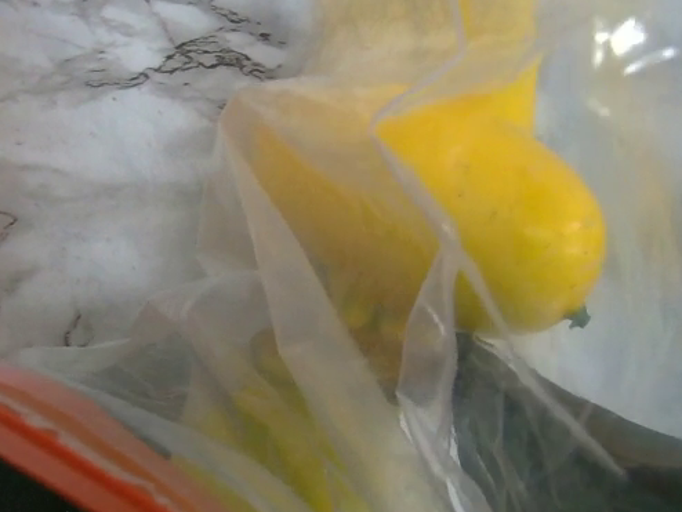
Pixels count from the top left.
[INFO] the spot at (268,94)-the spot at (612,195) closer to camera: the spot at (268,94)
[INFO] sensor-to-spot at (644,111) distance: 15 inches
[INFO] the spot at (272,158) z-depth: 8 inches
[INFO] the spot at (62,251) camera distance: 7 inches
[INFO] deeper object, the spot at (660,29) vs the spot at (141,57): the spot at (660,29)
